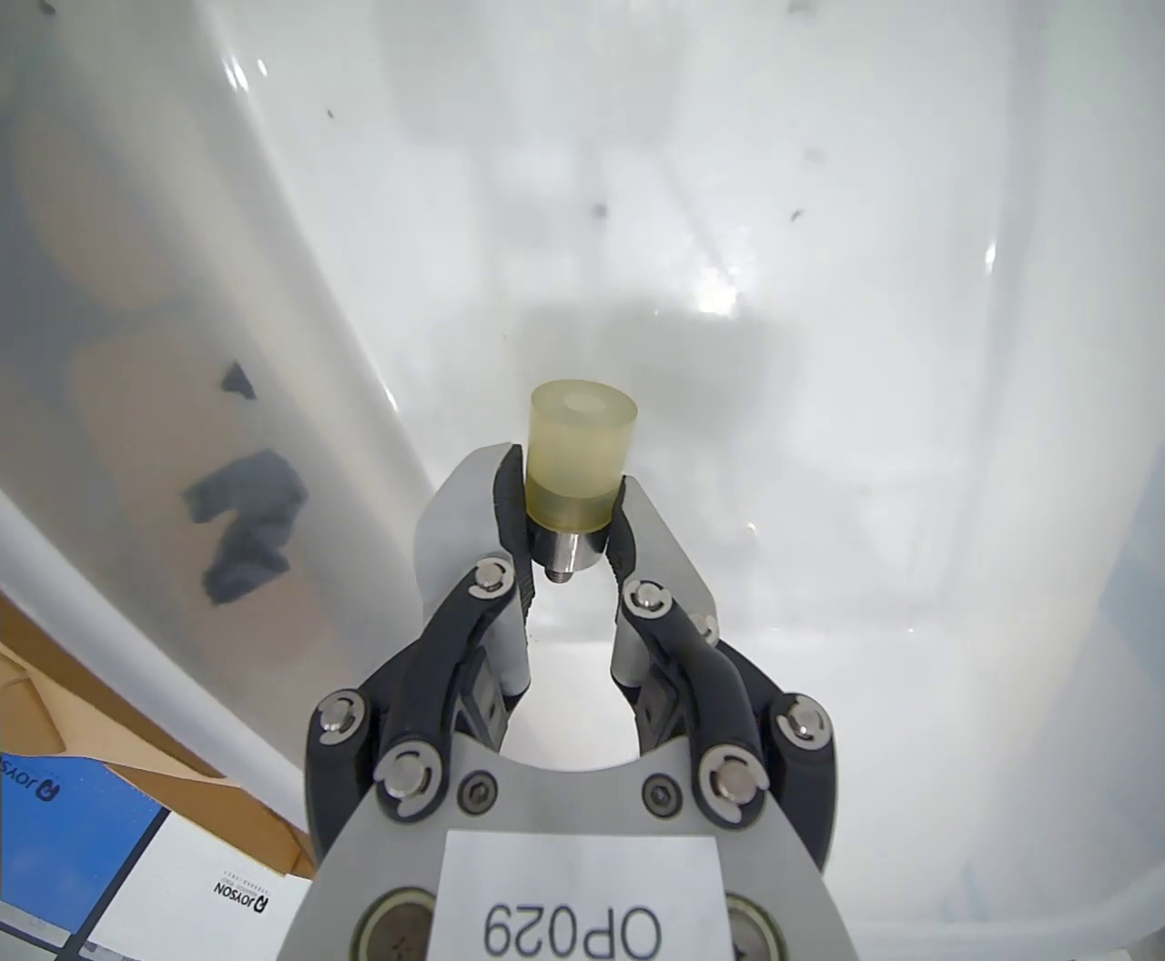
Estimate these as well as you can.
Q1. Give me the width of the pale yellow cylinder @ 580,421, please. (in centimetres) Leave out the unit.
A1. 2.5

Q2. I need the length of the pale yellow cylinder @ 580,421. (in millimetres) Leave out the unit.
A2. 39

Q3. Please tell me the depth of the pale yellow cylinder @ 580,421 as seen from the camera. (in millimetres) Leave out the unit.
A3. 101

